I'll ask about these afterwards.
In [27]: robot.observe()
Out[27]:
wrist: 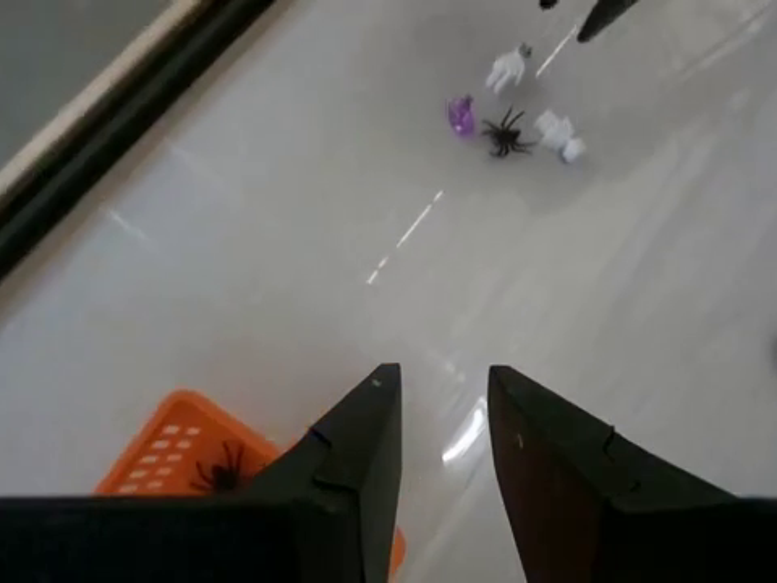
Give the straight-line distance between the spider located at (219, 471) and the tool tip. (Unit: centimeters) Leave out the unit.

18.2

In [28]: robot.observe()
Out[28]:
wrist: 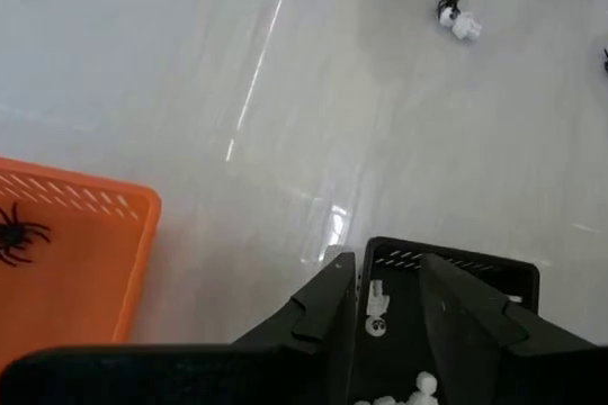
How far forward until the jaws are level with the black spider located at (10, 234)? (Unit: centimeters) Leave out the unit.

7.5

